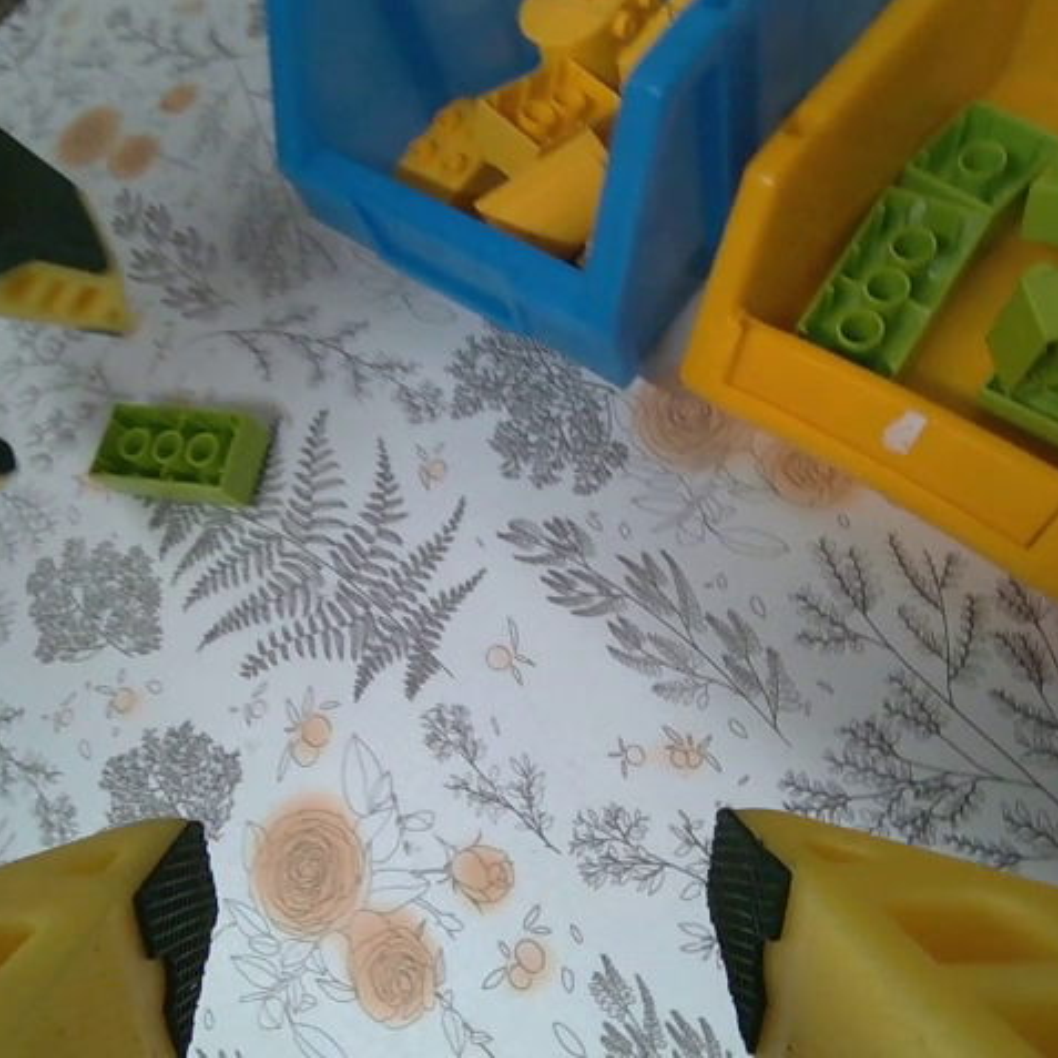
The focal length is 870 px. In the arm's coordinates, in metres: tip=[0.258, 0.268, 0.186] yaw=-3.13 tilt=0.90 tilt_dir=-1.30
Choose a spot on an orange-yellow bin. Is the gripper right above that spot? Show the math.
Orange-yellow bin: pixel (799, 382)
Going straight down, the gripper lands at: (646, 887)
Error right in the image ≈ 0.060 m
Error up in the image ≈ 0.127 m
Image right, in the arm's axes = (cos(yaw), sin(yaw)) = (cos(-3.13), sin(-3.13)) = (-1.000, -0.012)
Image up, in the arm's axes = (-sin(yaw), cos(yaw)) = (0.012, -1.000)
Move = error right × image right + error up × image up = 0.060 × (-1.000, -0.012) + 0.127 × (0.012, -1.000) = (-0.058, -0.128) m
Goal = tip + move = (0.258, 0.268) + (-0.058, -0.128) = (0.200, 0.140) m
Distance to move = √((-0.058)² + (-0.128)²) = 0.141 m
Lined up (within 0.02 m)? 0.141 ≥ 0.02, so no
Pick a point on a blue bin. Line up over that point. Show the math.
Blue bin: pixel (655, 216)
Going straight down, the gripper lands at: (646, 887)
Error right in the image ≈ 0.029 m
Error up in the image ≈ 0.162 m
Image right, in the arm's axes = (cos(yaw), sin(yaw)) = (cos(-3.13), sin(-3.13)) = (-1.000, -0.012)
Image up, in the arm's axes = (-sin(yaw), cos(yaw)) = (0.012, -1.000)
Move = error right × image right + error up × image up = 0.029 × (-1.000, -0.012) + 0.162 × (0.012, -1.000) = (-0.027, -0.162) m
Goal = tip + move = (0.258, 0.268) + (-0.027, -0.162) = (0.231, 0.106) m
Distance to move = √((-0.027)² + (-0.162)²) = 0.164 m
Already lined up (within 0.02 m)? 0.164 ≥ 0.02, so no
